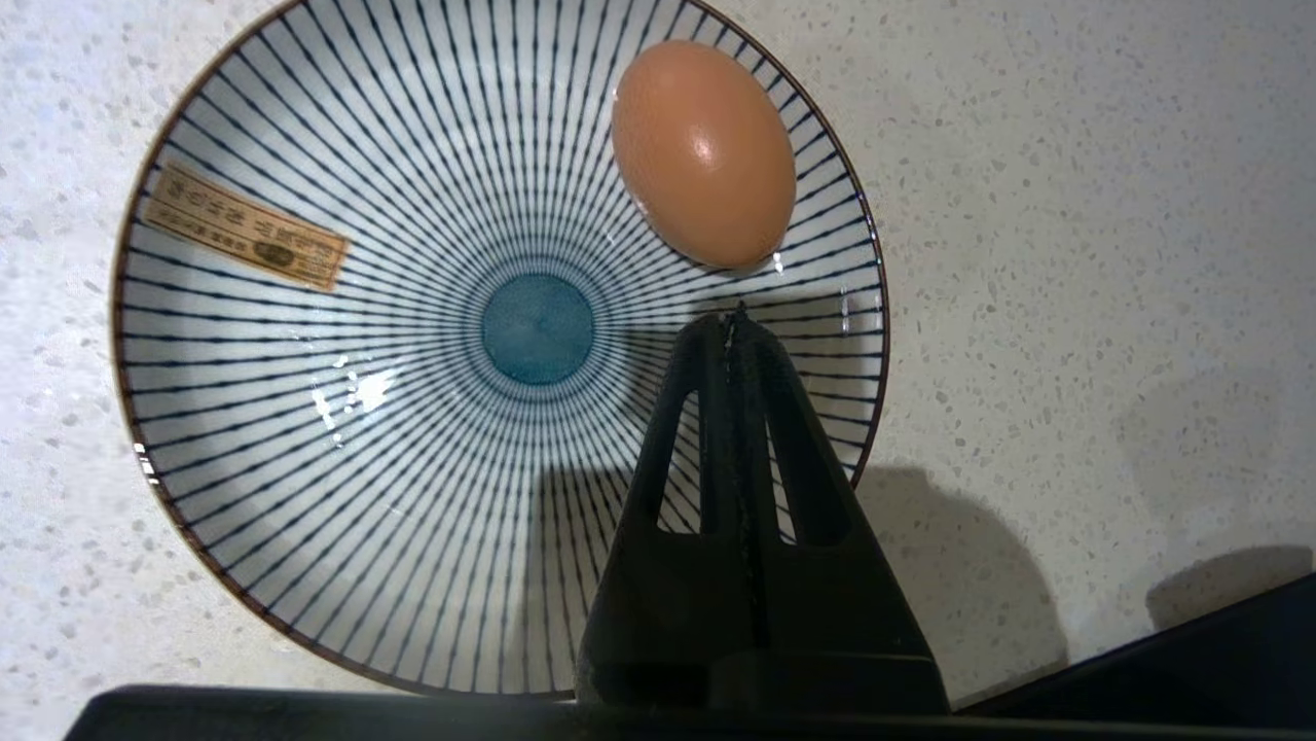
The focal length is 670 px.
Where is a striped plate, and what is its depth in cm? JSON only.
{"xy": [309, 432], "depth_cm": 16.5}
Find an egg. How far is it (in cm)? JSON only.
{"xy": [705, 153], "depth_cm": 16.0}
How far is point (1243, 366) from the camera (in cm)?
25.2
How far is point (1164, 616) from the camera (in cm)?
24.1
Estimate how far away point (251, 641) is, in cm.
17.3
